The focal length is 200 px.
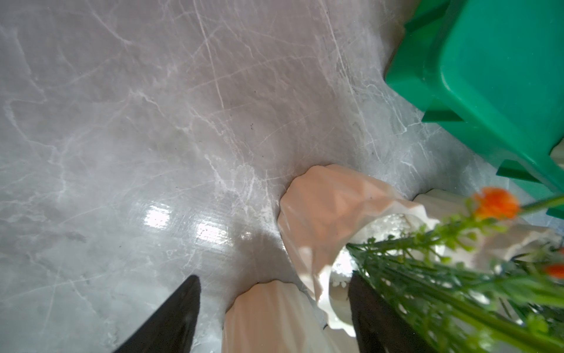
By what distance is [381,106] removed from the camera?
0.584 feet

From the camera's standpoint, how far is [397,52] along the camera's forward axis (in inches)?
6.44

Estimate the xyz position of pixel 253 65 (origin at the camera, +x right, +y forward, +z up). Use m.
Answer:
(-0.017, 0.146, 0.075)

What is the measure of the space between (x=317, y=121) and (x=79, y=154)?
17.4 cm

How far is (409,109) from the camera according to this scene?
0.186 metres

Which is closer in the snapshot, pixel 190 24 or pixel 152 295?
pixel 190 24

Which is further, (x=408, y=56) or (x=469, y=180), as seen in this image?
(x=469, y=180)

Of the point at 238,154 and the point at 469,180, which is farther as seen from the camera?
the point at 469,180

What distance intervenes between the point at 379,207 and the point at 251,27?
140mm

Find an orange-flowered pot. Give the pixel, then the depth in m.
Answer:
(322,214), 0.119 m

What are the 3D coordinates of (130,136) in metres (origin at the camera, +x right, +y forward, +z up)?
(-0.102, 0.138, 0.025)

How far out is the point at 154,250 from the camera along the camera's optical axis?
161 millimetres

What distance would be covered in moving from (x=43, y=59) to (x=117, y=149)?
0.197ft

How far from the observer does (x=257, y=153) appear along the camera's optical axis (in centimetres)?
16.2

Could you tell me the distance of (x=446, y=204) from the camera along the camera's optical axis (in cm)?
18.4

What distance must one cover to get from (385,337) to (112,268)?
190 mm

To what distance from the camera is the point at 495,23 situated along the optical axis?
18.4 centimetres

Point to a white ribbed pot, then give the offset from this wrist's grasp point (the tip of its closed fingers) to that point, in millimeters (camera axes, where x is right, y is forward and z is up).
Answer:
(265, 321), offset (-9, 62, -59)

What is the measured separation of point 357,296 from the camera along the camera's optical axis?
0.297ft
